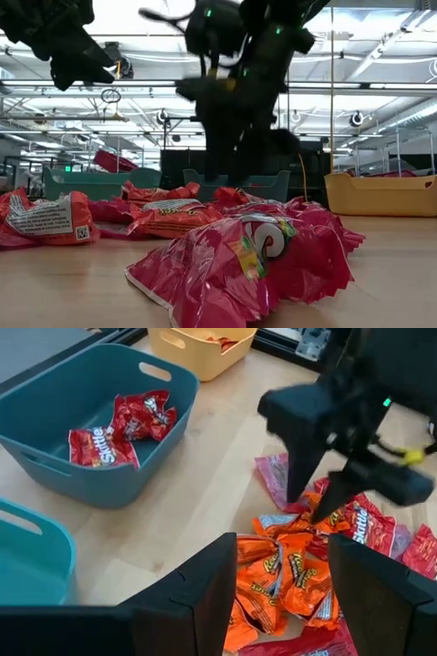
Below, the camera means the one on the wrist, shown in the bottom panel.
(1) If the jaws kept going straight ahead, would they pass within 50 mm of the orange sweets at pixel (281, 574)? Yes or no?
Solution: No
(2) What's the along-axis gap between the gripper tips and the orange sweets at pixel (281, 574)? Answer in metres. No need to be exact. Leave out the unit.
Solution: 0.15
